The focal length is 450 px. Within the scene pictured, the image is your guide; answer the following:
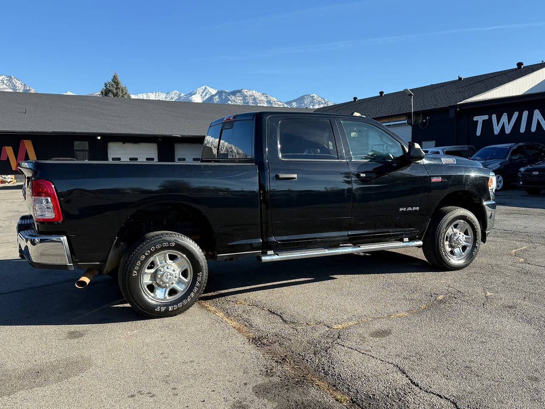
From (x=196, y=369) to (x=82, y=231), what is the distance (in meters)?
1.74

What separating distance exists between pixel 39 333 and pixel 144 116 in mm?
27834

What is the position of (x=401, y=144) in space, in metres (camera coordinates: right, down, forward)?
(1.62, -0.76, 5.66)

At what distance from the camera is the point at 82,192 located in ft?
13.3

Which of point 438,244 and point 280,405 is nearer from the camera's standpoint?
point 280,405

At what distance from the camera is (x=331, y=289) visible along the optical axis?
5.21 metres

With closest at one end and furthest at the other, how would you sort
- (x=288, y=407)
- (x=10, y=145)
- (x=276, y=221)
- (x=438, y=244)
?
(x=288, y=407) < (x=276, y=221) < (x=438, y=244) < (x=10, y=145)

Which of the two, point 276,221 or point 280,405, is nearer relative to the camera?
point 280,405

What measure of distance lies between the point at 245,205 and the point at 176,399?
215 centimetres

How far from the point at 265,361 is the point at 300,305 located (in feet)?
4.20

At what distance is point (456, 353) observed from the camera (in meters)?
3.49

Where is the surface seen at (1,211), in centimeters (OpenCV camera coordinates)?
(-797, 22, 1317)

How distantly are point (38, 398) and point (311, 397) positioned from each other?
5.90 feet

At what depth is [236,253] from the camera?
4750 millimetres

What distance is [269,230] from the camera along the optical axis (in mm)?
4812

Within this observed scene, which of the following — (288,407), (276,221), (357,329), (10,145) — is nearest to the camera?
(288,407)

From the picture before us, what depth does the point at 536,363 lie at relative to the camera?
3.31 metres

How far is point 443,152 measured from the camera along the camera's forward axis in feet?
64.2

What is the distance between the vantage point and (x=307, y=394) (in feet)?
9.70

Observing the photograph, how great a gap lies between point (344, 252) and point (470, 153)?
693 inches

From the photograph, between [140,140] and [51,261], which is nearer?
[51,261]

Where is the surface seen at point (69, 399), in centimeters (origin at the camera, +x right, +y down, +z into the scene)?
(-133, 128, 293)

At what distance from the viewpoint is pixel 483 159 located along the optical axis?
1745 centimetres
